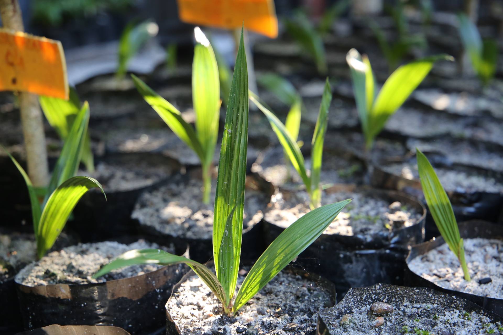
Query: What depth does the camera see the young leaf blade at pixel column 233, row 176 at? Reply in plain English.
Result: It's 52 cm away.
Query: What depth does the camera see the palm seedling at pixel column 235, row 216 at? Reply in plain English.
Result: It's 52 cm away.
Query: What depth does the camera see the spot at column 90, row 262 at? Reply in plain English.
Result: It's 61 cm away.
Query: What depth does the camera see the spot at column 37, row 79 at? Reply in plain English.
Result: It's 65 cm away.
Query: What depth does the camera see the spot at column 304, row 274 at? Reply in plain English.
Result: It's 59 cm away.
